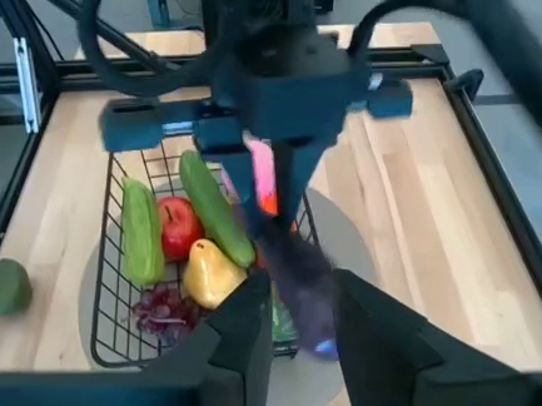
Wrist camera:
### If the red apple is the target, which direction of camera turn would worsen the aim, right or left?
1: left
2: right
2: right

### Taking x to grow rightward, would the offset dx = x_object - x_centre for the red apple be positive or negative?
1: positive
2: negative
2: negative

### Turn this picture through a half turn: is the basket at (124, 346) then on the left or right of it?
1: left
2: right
2: right

